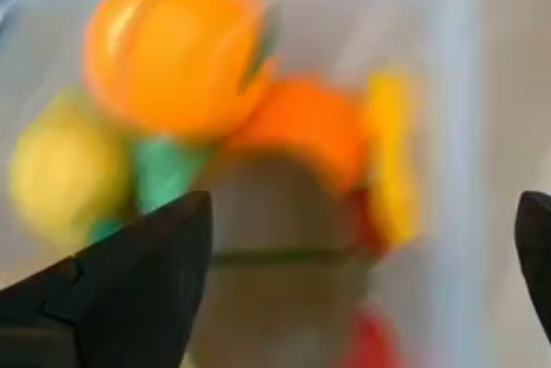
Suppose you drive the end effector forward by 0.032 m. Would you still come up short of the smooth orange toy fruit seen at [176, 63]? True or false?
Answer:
True.
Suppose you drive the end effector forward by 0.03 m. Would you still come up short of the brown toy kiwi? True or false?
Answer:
False.
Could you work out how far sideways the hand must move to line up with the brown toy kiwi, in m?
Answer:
Left 0.022 m.
